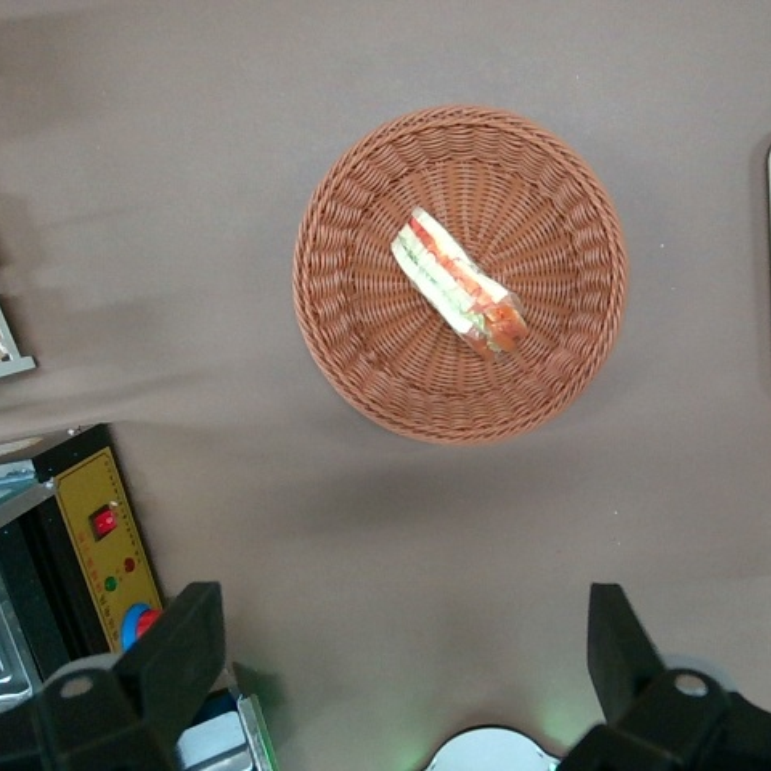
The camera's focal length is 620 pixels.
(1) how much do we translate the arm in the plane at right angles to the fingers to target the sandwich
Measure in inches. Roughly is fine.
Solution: 1 right, then 3 up
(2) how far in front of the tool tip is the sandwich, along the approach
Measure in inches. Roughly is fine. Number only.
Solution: 14
